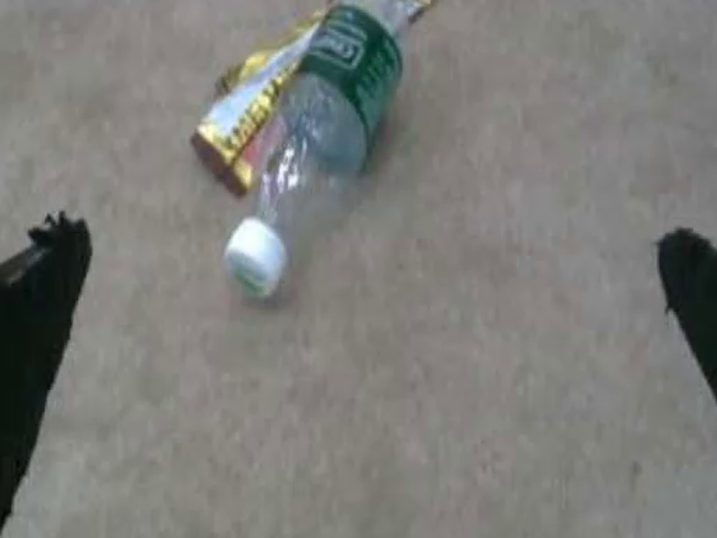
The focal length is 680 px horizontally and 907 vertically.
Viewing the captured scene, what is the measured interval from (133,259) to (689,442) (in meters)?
0.32

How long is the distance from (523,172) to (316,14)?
0.669 feet

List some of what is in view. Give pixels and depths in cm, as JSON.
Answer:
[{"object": "wrapper", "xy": [246, 118], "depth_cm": 45.6}, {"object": "bottle", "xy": [320, 133], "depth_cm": 39.7}]

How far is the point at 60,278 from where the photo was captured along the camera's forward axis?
0.339ft

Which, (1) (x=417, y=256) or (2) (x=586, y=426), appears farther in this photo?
(1) (x=417, y=256)

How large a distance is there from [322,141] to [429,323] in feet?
0.33

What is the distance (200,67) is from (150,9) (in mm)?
96

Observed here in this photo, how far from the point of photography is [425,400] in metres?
0.35

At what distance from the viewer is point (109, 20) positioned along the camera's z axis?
0.59 m

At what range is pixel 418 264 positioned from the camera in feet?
1.30

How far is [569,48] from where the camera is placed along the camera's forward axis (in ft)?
1.57

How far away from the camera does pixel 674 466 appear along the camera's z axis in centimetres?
31.6

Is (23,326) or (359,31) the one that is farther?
(359,31)

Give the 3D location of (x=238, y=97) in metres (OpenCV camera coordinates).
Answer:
(-0.084, -0.089, 0.466)

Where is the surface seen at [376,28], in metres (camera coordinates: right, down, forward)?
(0.011, -0.111, 0.420)

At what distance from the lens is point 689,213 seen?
0.39m

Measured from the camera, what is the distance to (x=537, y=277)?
379 mm
